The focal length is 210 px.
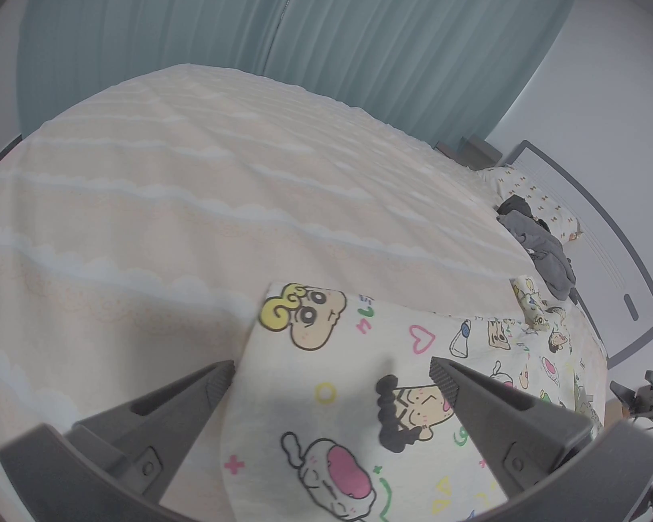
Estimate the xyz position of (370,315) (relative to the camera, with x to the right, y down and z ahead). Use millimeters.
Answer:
(27, 34, 127)

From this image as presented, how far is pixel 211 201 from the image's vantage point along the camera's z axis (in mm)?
146

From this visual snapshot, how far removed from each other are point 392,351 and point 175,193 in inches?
7.58

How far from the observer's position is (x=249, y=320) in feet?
0.343

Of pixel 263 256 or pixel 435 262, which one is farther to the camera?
pixel 435 262

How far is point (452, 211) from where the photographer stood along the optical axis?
364 millimetres

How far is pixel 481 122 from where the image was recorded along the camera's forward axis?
3.982 feet

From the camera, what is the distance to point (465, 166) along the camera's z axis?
3.796ft

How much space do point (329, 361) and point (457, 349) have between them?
0.108 metres

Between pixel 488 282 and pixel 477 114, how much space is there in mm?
1738

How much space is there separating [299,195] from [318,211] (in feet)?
0.088

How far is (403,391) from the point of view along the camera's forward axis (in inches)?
4.19

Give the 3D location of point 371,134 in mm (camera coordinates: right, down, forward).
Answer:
(122, -348, 511)

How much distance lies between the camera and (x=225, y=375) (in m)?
0.078

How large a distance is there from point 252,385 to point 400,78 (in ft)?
4.705

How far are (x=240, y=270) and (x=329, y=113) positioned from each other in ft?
1.888

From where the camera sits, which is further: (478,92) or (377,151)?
(478,92)

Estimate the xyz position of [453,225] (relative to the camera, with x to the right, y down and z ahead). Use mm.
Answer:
(215, -61, 317)

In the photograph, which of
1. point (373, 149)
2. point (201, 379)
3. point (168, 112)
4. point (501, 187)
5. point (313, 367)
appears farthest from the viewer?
point (501, 187)

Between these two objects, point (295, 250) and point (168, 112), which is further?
point (168, 112)

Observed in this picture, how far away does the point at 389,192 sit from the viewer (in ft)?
0.931

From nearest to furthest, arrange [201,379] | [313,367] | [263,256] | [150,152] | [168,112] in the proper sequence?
[201,379]
[313,367]
[263,256]
[150,152]
[168,112]

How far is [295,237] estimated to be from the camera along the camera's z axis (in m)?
0.155
